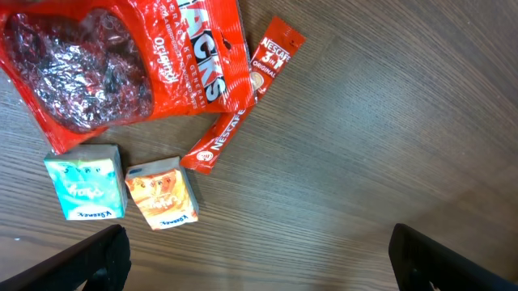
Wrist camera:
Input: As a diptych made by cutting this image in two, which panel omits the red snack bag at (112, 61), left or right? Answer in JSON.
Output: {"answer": "right"}
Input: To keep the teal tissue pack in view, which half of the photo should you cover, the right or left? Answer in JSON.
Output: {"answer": "right"}
